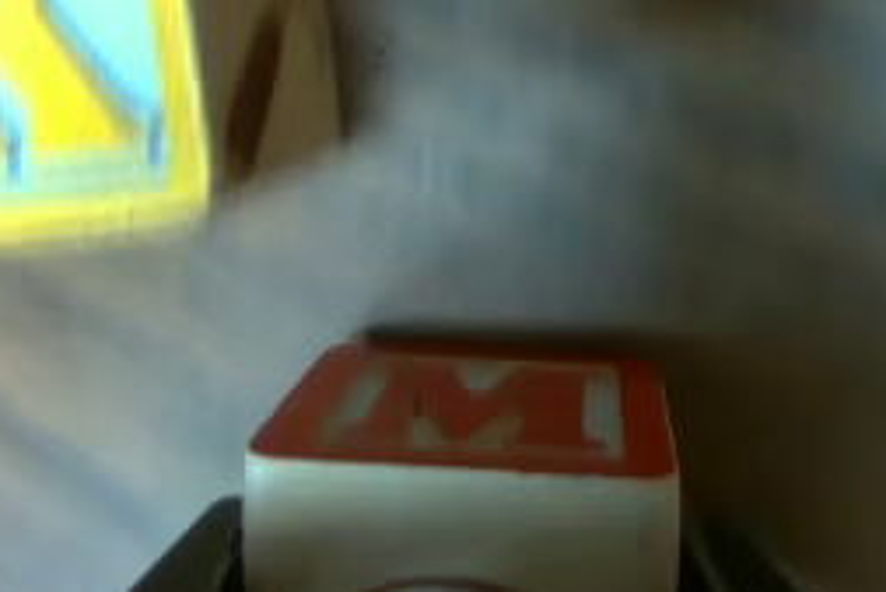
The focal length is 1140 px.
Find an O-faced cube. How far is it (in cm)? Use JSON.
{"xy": [457, 478], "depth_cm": 7.7}
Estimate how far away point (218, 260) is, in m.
0.110
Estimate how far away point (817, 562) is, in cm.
10.2
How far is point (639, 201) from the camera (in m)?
0.101
